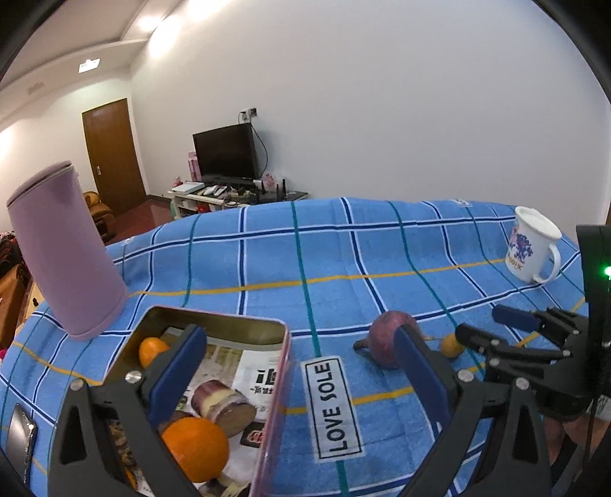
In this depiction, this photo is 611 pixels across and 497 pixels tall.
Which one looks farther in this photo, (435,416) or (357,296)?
(357,296)

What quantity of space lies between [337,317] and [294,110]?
1.508 meters

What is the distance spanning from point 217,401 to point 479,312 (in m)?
0.291

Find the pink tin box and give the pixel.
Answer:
[273, 386]

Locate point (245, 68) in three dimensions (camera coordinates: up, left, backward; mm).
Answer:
(1480, 410, -1298)

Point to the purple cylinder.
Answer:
(65, 249)

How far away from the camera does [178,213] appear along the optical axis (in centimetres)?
225.7

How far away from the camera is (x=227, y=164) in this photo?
1.739 m

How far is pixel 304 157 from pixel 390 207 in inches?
51.02

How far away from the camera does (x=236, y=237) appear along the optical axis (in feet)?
1.054

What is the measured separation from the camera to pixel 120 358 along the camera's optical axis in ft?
0.496

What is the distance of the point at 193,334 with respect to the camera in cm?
9.7

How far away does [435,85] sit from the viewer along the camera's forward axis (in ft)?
2.514

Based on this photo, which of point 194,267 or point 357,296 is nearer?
point 357,296

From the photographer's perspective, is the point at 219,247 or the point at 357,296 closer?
the point at 357,296

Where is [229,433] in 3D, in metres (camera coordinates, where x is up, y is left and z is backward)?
(-0.130, 0.053, -0.136)

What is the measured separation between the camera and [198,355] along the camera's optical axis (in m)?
0.098

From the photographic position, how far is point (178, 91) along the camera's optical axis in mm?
1816

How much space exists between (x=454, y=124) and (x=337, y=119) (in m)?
0.685
